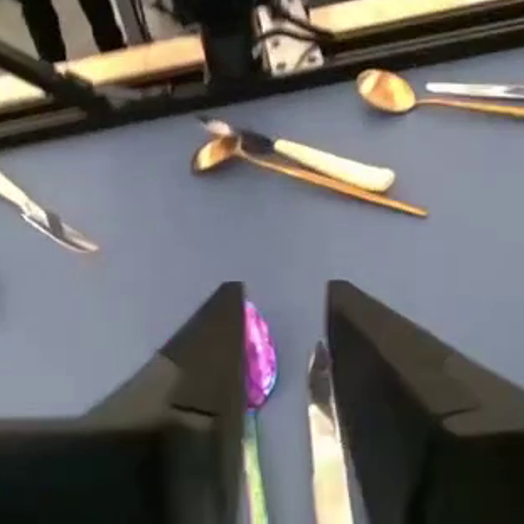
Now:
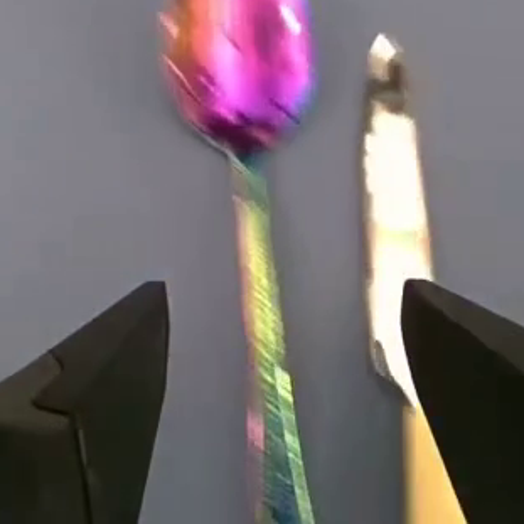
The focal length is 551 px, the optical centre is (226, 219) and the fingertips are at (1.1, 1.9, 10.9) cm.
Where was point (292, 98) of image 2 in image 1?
[265, 380]
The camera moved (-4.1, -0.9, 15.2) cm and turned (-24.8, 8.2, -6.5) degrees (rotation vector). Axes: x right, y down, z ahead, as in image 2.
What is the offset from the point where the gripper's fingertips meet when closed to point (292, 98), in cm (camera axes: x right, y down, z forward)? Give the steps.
Match in image 1: (265, 380)
Lens distortion: small
With the camera's turn undone = (265, 380) rotated by (24.8, -8.2, 6.5) degrees = (180, 135)
Shift in x = 180 - 292 = -112 px
Pixels from centre = 180 - 226 = -46 px
Depth = (focal length * move right - pixels from centre * move ahead) / shift = (551 * (-4.1) - (-46) * 15.2) / (-112) = (-2259.1 - (-699.2)) / (-112) = -1559.9 / (-112) = 13.9 cm
Right of the camera = (x - centre x) * depth / focal length = (292 - 226) * 13.9 / 551 = 1.7 cm
Down from the camera = (y - centre y) * depth / focal length = (98 - 219) * 13.9 / 551 = -3.1 cm
Offset = (right, down, depth) - fingertips = (1.7, -3.1, 13.9) - (1.1, 1.9, 10.9) = (0.6, -5.0, 3.0) cm
Is that point where the fingertips would close? no
